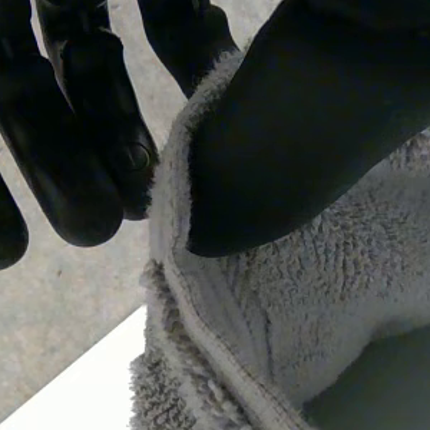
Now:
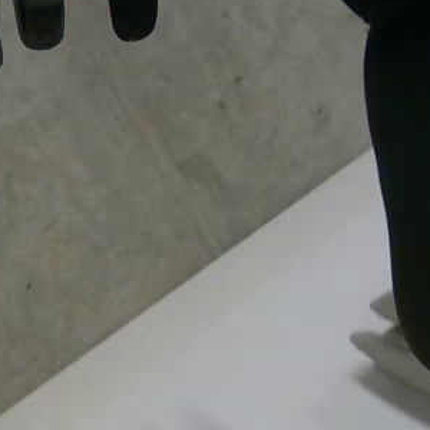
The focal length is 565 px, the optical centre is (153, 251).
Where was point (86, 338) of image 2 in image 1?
[114, 315]
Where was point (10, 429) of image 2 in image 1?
[55, 398]
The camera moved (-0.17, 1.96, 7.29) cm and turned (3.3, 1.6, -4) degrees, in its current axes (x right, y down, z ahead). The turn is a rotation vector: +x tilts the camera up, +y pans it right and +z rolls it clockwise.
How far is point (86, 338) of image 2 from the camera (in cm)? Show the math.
In image 1: (114, 315)
Lens distortion: small
Without the rotation = (114, 315) rotated by (-3.3, -1.6, 4) degrees = (92, 345)
Shift in y = 345 - 338 = 7 px, too small to triangulate
Depth by eye ≈ 64.5 cm
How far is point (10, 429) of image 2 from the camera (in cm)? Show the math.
In image 1: (55, 398)
Lens distortion: small
Without the rotation = (55, 398) rotated by (-3.3, -1.6, 4) degrees = (25, 426)
Shift in x = 25 - 10 = 15 px
Pixels from centre = 25 - 153 = -128 px
Depth = (focal length × move right - pixels from centre × move ahead) / shift = (565 × (-0.17) - (-128) × 7.29) / 15 = (-96.05 - (-933.12)) / 15 = 837.07 / 15 = 55.8 cm
